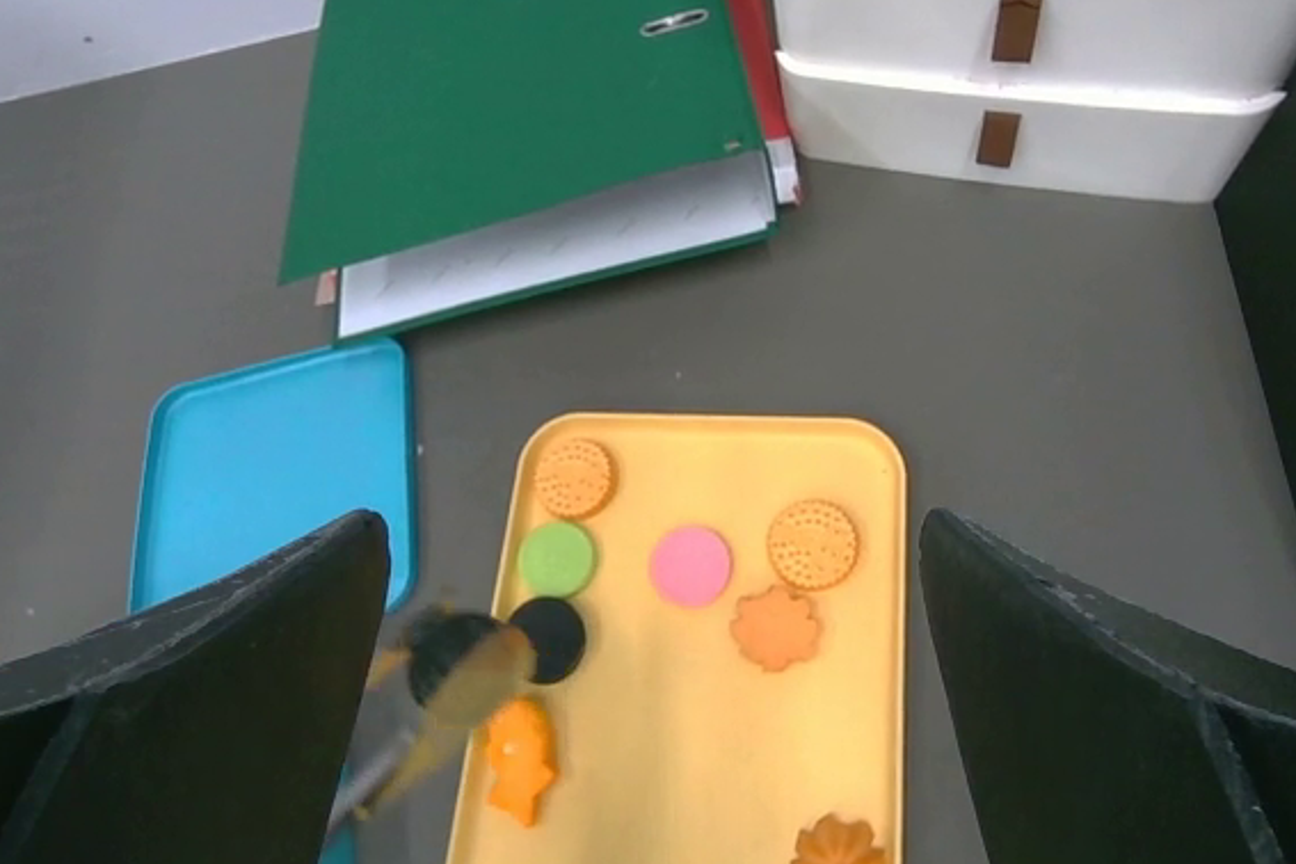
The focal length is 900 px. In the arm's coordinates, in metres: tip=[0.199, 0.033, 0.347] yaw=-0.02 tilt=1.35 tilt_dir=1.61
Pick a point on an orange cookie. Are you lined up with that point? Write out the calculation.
Orange cookie: at (814, 536)
Spot straight below the gripper: (801, 748)
Error right in the picture ≈ 0.014 m
Error up in the picture ≈ 0.105 m
Picture right, in the arm's axes = (cos(yaw), sin(yaw)) = (cos(-0.02), sin(-0.02)) = (1.000, -0.020)
Picture up, in the arm's axes = (-sin(yaw), cos(yaw)) = (0.020, 1.000)
Move = error right × picture right + error up × picture up = 0.014 × (1.000, -0.020) + 0.105 × (0.020, 1.000) = (0.016, 0.105) m
Goal = tip + move = (0.199, 0.033) + (0.016, 0.105) = (0.215, 0.138) m
Length of the move = √(0.016² + 0.105²) = 0.106 m
Lined up (within 0.02 m)? 0.106 ≥ 0.02, so no
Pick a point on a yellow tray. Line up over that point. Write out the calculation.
Yellow tray: at (698, 755)
Spot straight below the gripper: (801, 748)
Error right in the picture ≈ -0.052 m
Error up in the picture ≈ -0.002 m
Picture right, in the arm's axes = (cos(yaw), sin(yaw)) = (cos(-0.02), sin(-0.02)) = (1.000, -0.020)
Picture up, in the arm's axes = (-sin(yaw), cos(yaw)) = (0.020, 1.000)
Move = error right × picture right + error up × picture up = -0.052 × (1.000, -0.020) + (-0.002) × (0.020, 1.000) = (-0.052, -0.001) m
Goal = tip + move = (0.199, 0.033) + (-0.052, -0.001) = (0.147, 0.032) m
Length of the move = √((-0.052)² + (-0.001)²) = 0.052 m
Lined up before moving (within 0.02 m)? 0.052 ≥ 0.02, so no
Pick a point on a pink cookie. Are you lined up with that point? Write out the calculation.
Pink cookie: at (691, 554)
Spot straight below the gripper: (801, 748)
Error right in the picture ≈ -0.054 m
Error up in the picture ≈ 0.101 m
Picture right, in the arm's axes = (cos(yaw), sin(yaw)) = (cos(-0.02), sin(-0.02)) = (1.000, -0.020)
Picture up, in the arm's axes = (-sin(yaw), cos(yaw)) = (0.020, 1.000)
Move = error right × picture right + error up × picture up = -0.054 × (1.000, -0.020) + 0.101 × (0.020, 1.000) = (-0.052, 0.102) m
Goal = tip + move = (0.199, 0.033) + (-0.052, 0.102) = (0.147, 0.135) m
Length of the move = √((-0.052)² + 0.102²) = 0.114 m
Lined up (within 0.02 m)? 0.114 ≥ 0.02, so no
